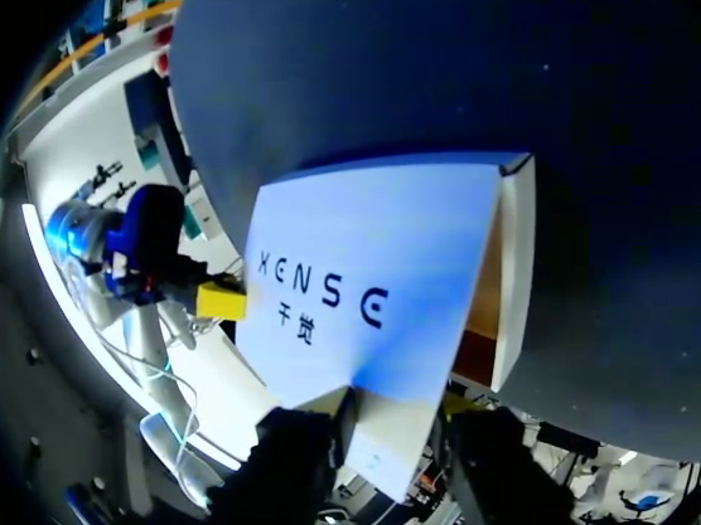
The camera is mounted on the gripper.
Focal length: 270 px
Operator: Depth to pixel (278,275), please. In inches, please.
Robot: Approx. 6.3 in.
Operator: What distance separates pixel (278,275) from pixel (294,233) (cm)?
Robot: Approx. 3.0 cm.
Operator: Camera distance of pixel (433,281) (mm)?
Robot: Approx. 82 mm.
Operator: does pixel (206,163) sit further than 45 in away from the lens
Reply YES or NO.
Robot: NO.
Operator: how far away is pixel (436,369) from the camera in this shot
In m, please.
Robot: Approx. 0.079 m.
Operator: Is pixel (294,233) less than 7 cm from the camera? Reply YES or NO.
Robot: NO.
